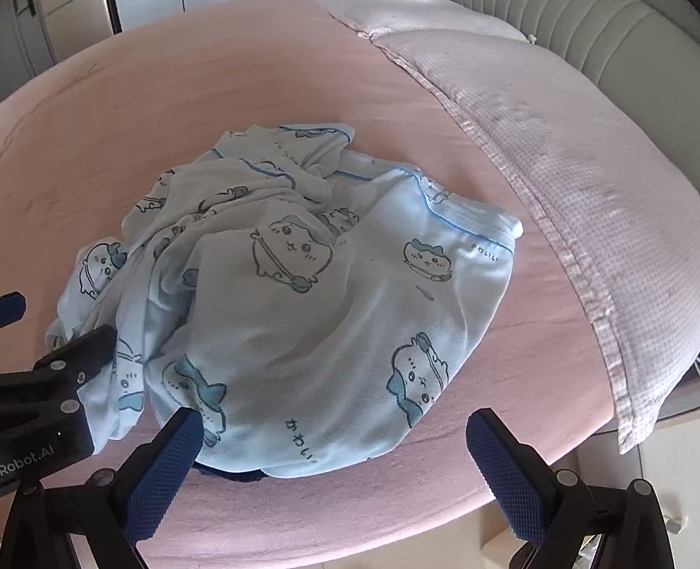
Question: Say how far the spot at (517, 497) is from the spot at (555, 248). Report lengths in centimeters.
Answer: 23.6

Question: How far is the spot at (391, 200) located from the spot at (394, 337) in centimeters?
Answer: 12.7

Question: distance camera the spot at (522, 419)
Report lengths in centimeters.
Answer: 16.3

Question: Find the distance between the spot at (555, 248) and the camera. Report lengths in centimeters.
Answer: 23.5

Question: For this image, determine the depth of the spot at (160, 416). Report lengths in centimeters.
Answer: 11.4

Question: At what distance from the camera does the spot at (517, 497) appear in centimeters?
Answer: 6.3

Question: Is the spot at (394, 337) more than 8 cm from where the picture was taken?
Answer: Yep.

